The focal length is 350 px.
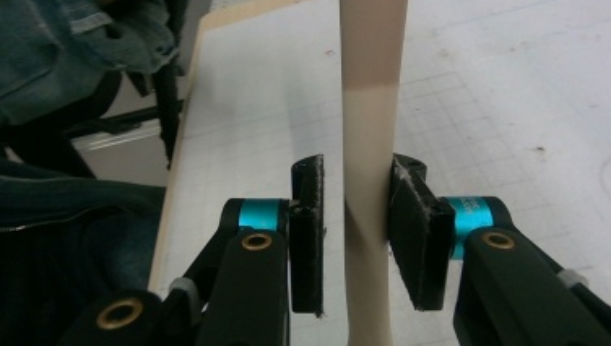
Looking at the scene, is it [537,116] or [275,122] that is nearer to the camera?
[537,116]

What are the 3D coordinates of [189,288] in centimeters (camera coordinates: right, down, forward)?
(-2.1, 2.1, 6.6)

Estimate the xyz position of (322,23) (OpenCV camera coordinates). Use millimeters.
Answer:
(19, -167, 393)

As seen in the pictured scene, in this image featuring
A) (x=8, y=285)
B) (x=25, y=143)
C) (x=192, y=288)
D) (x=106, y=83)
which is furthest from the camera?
(x=25, y=143)

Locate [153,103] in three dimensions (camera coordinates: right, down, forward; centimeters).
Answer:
(-66.2, -30.5, 156.1)

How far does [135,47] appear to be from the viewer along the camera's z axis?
0.860 feet

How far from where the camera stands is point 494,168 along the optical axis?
22.1 centimetres

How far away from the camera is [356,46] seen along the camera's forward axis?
7.6 centimetres

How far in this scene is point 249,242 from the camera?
2.76 inches

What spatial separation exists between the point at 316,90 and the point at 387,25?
0.247m

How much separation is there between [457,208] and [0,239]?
38.2 centimetres

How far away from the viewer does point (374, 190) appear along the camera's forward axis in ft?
0.290

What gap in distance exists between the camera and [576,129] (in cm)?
22.6

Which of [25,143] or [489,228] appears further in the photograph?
[25,143]

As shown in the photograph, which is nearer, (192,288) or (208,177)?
(192,288)

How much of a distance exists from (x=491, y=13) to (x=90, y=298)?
44.9 cm

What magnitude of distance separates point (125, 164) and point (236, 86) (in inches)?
46.50

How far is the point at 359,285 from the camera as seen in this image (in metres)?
0.097

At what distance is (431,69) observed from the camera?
299mm

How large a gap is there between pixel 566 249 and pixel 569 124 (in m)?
0.097

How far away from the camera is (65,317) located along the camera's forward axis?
0.293 metres

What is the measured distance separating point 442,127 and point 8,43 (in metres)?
0.323

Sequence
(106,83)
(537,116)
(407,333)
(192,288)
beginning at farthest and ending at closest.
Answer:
(106,83)
(537,116)
(407,333)
(192,288)
